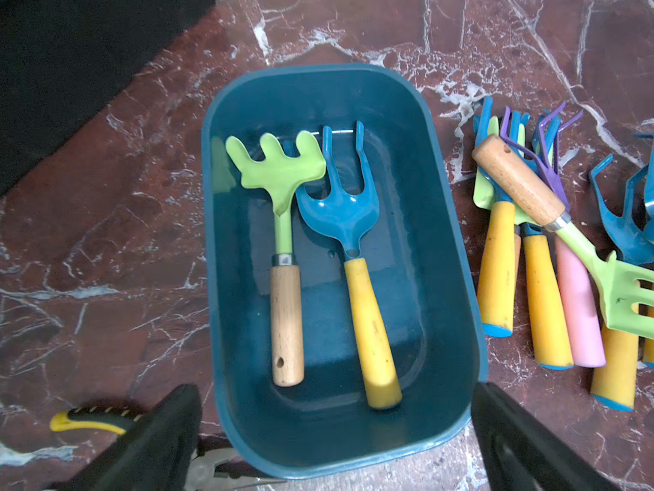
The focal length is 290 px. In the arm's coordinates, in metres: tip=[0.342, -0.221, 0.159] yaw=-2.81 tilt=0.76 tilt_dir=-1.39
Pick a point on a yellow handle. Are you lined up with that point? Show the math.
Yellow handle: pixel (372, 332)
Spot straight below the gripper: (311, 353)
Gap right in the picture ≈ 0.042 m
Gap up in the picture ≈ 0.015 m
Picture right, in the arm's axes = (cos(yaw), sin(yaw)) = (cos(-2.81), sin(-2.81)) = (-0.946, -0.326)
Picture up, in the arm's axes = (-sin(yaw), cos(yaw)) = (0.326, -0.946)
Move = gap right × picture right + gap up × picture up = 0.042 × (-0.946, -0.326) + 0.015 × (0.326, -0.946) = (-0.035, -0.028) m
New position = tip + move = (0.342, -0.221) + (-0.035, -0.028) = (0.307, -0.249) m
Length of the move = √((-0.035)² + (-0.028)²) = 0.045 m
Lined up (within 0.02 m)? 0.045 ≥ 0.02, so no
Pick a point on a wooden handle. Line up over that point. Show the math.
Wooden handle: pixel (286, 324)
Spot straight below the gripper: (311, 353)
Gap right in the picture ≈ -0.019 m
Gap up in the picture ≈ 0.021 m
Picture right, in the arm's axes = (cos(yaw), sin(yaw)) = (cos(-2.81), sin(-2.81)) = (-0.946, -0.326)
Picture up, in the arm's axes = (-sin(yaw), cos(yaw)) = (0.326, -0.946)
Move = gap right × picture right + gap up × picture up = -0.019 × (-0.946, -0.326) + 0.021 × (0.326, -0.946) = (0.025, -0.014) m
New position = tip + move = (0.342, -0.221) + (0.025, -0.014) = (0.367, -0.235) m
Length of the move = √(0.025² + (-0.014)²) = 0.029 m
Lined up before the move (within 0.02 m)? 0.029 ≥ 0.02, so no
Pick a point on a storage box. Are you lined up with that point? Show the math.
Storage box: pixel (428, 198)
Spot straight below the gripper: (311, 353)
Gap right in the picture ≈ 0.085 m
Gap up in the picture ≈ 0.107 m
Picture right, in the arm's axes = (cos(yaw), sin(yaw)) = (cos(-2.81), sin(-2.81)) = (-0.946, -0.326)
Picture up, in the arm's axes = (-sin(yaw), cos(yaw)) = (0.326, -0.946)
Move = gap right × picture right + gap up × picture up = 0.085 × (-0.946, -0.326) + 0.107 × (0.326, -0.946) = (-0.046, -0.129) m
New position = tip + move = (0.342, -0.221) + (-0.046, -0.129) = (0.296, -0.350) m
Length of the move = √((-0.046)² + (-0.129)²) = 0.137 m
Lined up (within 0.02 m)? 0.137 ≥ 0.02, so no
